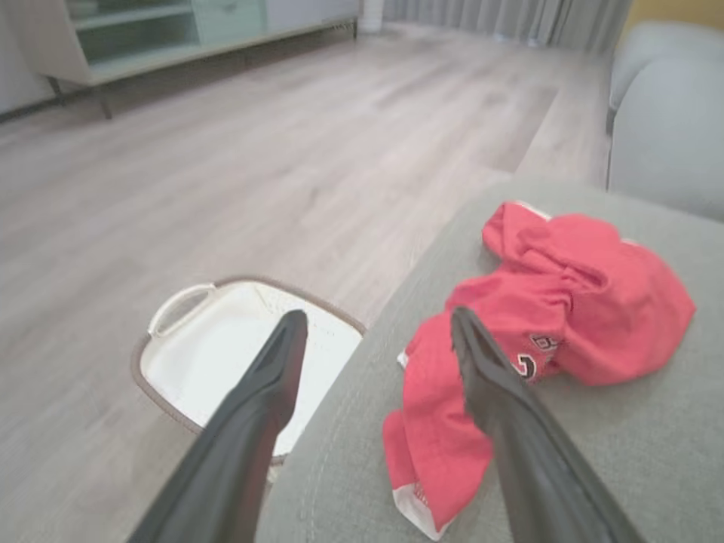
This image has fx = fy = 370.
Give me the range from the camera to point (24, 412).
It's about 58.3 centimeters away.
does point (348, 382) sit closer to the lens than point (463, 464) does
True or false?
false
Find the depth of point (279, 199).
About 108.2 centimeters from the camera.
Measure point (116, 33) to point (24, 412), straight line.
Roughly 152.2 centimeters in a straight line.
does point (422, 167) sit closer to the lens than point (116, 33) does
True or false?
true
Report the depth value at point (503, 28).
Point (503, 28) sits about 315.9 centimeters away.
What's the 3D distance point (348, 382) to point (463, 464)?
Around 10.3 centimeters.
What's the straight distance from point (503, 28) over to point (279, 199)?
About 316.5 centimeters apart.
